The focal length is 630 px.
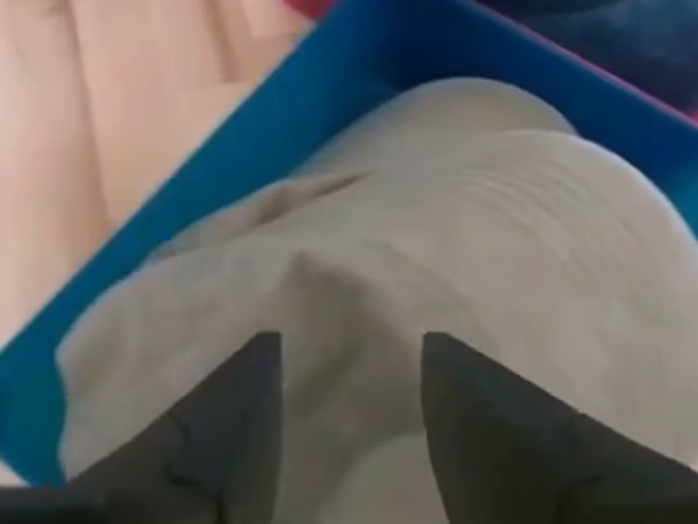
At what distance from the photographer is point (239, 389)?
0.079m

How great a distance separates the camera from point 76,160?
0.298 m

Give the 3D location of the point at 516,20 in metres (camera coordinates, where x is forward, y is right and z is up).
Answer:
(0.283, 0.074, 0.107)

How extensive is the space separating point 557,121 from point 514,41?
4.0 cm

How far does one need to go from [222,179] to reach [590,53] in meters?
0.178

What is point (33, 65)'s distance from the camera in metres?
0.319

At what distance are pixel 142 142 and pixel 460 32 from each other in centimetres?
16.1

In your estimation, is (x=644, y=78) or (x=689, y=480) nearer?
(x=689, y=480)

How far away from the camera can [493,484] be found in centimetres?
7.9

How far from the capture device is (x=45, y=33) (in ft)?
1.076

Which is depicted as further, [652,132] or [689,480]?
[652,132]

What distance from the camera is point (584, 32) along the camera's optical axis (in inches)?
11.25

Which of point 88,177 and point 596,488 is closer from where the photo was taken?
point 596,488

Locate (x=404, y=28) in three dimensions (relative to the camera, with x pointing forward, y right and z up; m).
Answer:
(0.299, 0.026, 0.111)

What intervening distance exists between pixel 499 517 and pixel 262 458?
3.0cm

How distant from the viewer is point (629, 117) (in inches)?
10.75

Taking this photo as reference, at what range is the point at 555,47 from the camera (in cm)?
27.2

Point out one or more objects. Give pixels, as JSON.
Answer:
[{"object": "blue tray", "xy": [190, 175]}]
